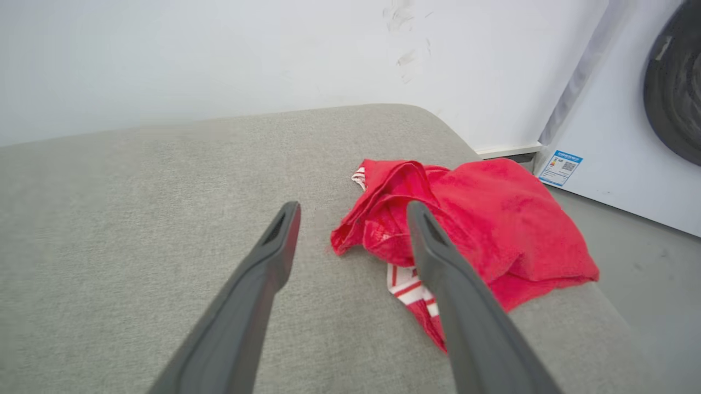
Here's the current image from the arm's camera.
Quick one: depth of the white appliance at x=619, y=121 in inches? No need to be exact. 27in
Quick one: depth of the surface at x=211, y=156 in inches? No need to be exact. 13in
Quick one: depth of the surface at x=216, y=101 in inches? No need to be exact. 23in
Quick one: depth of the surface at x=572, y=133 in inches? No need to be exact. 29in
